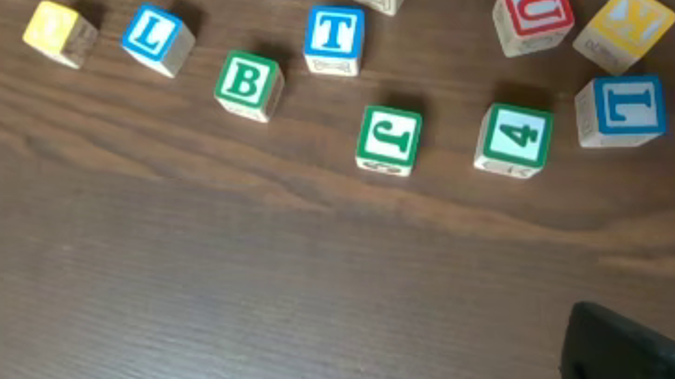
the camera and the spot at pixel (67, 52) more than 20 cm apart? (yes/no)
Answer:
Yes
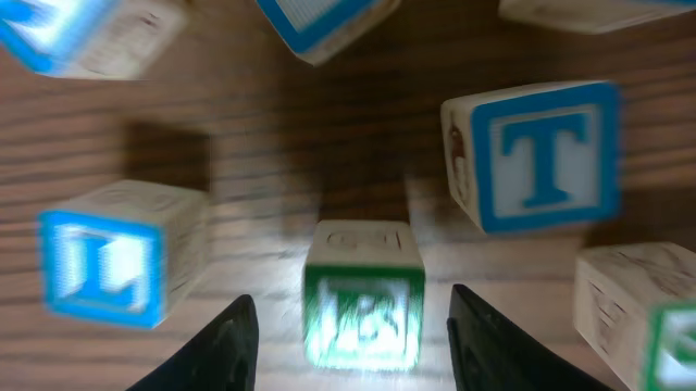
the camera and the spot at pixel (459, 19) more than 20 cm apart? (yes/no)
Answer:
No
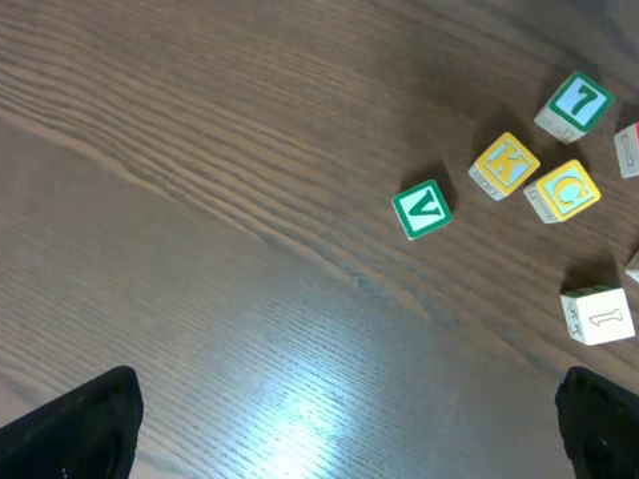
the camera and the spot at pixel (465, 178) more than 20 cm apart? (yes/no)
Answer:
Yes
